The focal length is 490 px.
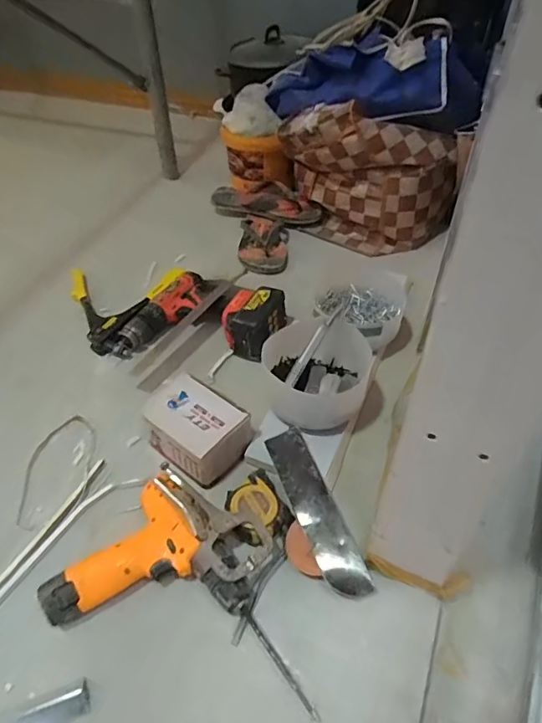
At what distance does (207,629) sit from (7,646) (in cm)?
21.1

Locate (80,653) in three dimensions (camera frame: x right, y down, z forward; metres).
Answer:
(-0.203, 0.312, 0.528)

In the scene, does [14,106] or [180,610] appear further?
[14,106]

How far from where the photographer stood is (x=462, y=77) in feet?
2.941

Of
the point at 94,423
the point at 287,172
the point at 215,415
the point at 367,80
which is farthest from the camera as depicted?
the point at 287,172

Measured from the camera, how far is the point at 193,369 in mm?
832

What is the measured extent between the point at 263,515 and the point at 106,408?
0.316 metres

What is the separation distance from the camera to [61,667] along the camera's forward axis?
1.707 ft

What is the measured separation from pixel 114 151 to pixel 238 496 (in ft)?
4.441

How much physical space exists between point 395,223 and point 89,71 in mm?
1272

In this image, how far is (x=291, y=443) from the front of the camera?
64.9 cm

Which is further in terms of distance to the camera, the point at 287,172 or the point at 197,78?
the point at 197,78

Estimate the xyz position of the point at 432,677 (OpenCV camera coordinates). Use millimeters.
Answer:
(175, 341, 534)

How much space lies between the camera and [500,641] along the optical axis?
0.558 metres

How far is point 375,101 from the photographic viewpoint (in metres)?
0.927

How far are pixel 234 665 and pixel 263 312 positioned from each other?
488mm

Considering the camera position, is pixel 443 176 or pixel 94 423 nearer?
pixel 94 423

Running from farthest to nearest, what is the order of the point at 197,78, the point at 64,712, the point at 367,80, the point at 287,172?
the point at 197,78, the point at 287,172, the point at 367,80, the point at 64,712

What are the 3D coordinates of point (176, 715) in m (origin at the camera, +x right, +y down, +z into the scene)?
(-0.096, 0.357, 0.500)

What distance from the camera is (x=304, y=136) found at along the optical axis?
0.952 meters

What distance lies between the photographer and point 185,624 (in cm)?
56.3

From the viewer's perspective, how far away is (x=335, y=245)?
1.065 meters

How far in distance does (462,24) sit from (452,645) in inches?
43.04
